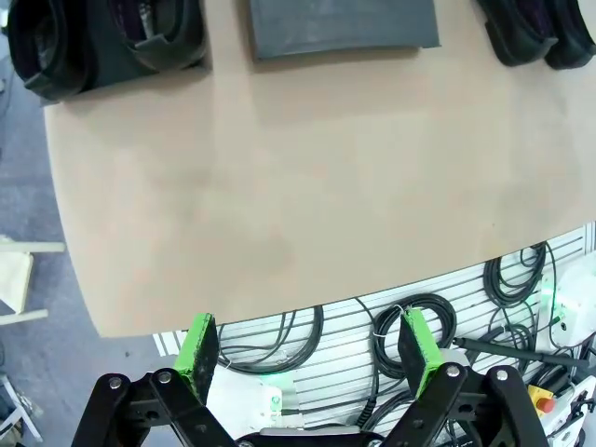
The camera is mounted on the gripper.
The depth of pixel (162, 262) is 16.1 inches.
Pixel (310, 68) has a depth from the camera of 15.1 inches.
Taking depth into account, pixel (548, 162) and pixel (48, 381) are 87.1 inches apart.
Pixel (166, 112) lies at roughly 14.9 inches from the camera.
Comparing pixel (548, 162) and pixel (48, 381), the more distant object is pixel (48, 381).
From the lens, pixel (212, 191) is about 15.7 inches away.
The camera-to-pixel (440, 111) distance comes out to 15.9 inches.
